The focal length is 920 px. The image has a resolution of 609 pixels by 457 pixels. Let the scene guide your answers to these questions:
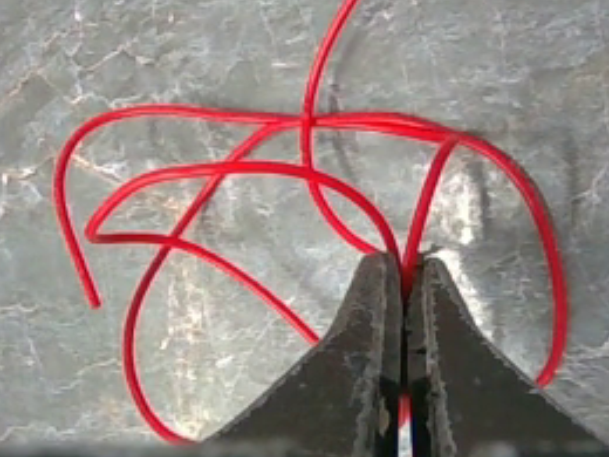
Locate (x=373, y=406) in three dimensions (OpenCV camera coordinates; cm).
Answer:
(0.7, 1.7, 8.9)

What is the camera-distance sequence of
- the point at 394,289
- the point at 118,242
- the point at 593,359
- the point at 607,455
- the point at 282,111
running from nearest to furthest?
the point at 607,455 → the point at 394,289 → the point at 593,359 → the point at 282,111 → the point at 118,242

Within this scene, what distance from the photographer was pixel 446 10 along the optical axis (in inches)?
6.47

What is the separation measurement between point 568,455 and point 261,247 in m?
0.157

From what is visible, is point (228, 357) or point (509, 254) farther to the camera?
point (228, 357)

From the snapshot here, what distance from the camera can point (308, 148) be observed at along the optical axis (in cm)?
18.1

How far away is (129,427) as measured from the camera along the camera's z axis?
0.212 meters

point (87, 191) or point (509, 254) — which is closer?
point (509, 254)

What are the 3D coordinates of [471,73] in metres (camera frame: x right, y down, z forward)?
(0.030, -0.028, 0.163)

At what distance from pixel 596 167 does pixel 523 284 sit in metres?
0.025

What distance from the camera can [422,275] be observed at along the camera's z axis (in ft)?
0.444

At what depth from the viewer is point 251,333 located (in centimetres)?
19.3

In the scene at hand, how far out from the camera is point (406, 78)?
0.557ft

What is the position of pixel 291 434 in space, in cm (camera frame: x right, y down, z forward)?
(-0.1, 1.8, 8.3)

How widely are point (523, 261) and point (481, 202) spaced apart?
0.013 m

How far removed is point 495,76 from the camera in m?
0.161

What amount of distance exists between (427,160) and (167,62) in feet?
0.208

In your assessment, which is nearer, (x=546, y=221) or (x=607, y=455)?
(x=607, y=455)

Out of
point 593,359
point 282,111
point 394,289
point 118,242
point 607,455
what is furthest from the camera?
point 118,242

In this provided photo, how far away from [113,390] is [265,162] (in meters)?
0.066

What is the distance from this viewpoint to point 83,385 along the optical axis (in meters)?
0.218

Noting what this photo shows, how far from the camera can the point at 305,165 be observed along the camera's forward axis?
0.596 feet

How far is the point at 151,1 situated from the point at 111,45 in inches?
0.56
